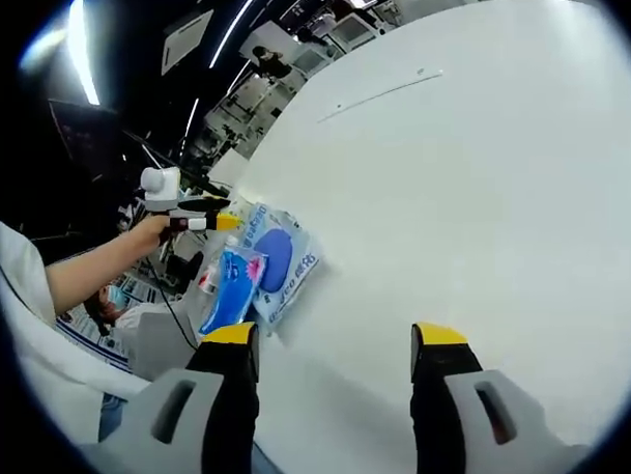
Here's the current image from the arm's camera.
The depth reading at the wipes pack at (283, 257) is 27.0 centimetres.
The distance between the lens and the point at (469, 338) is 9.9 centimetres.
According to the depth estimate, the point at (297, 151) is 44.7 centimetres from the camera.
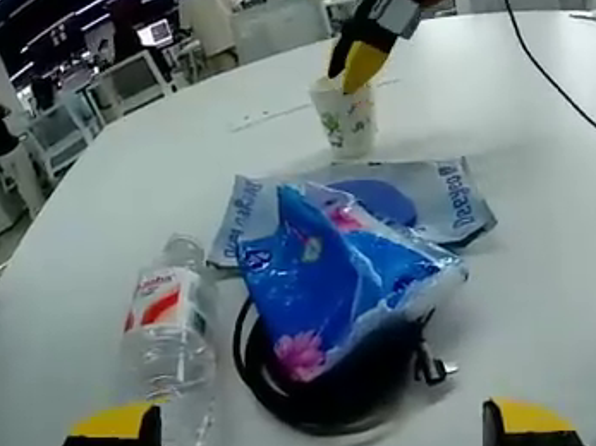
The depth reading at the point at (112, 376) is 23.5 centimetres.
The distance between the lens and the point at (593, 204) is 22.6 centimetres.
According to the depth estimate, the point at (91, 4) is 428.9 centimetres from the camera.
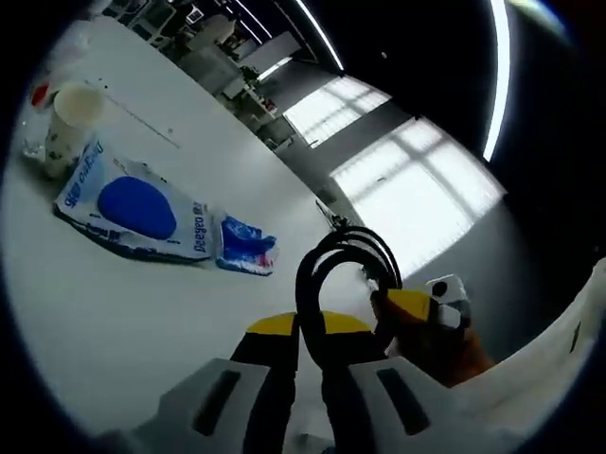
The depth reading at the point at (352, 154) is 273.0 centimetres.
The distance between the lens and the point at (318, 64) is 439.1 centimetres.
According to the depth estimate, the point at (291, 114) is 397.1 centimetres from the camera.
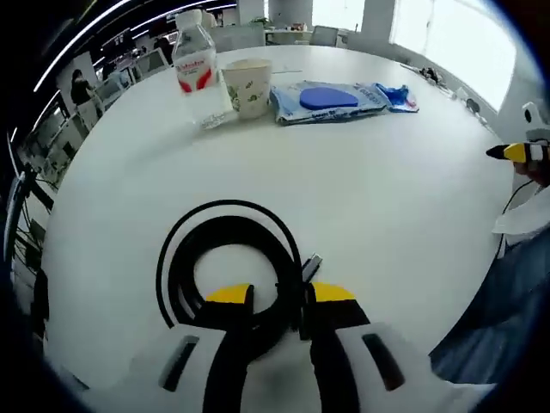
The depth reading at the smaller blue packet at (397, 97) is 29.4 centimetres.
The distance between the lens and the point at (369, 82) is 37.0 centimetres.
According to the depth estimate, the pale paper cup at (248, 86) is 19.0 centimetres from the camera.
